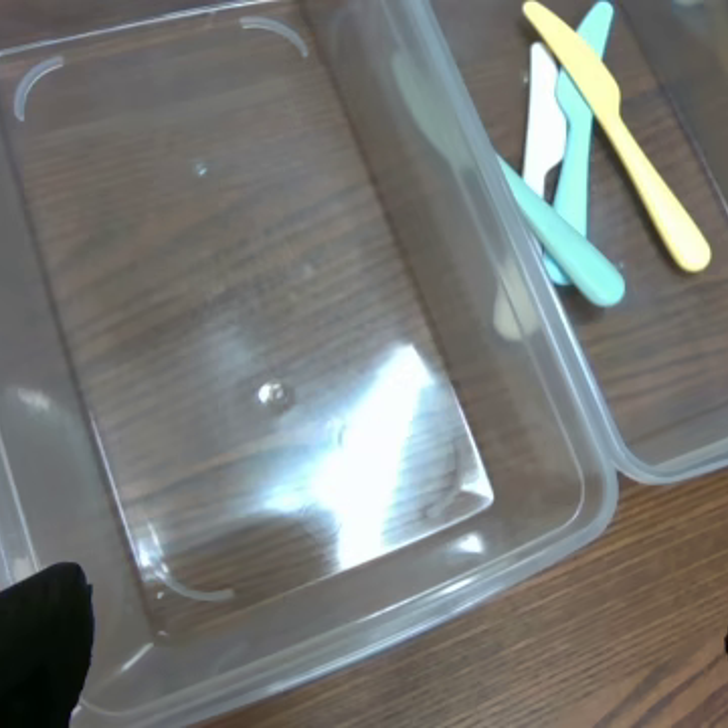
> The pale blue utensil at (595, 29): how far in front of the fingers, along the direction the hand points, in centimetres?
I'd say 34.4cm.
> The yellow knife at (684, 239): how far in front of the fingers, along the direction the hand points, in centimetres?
I'd say 26.6cm.
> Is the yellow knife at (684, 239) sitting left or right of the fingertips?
Hmm, right.
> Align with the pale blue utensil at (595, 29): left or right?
Right, as far as I can tell.
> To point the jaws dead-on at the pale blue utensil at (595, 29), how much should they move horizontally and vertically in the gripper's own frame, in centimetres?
Shift 10.1cm right and 8.1cm up.
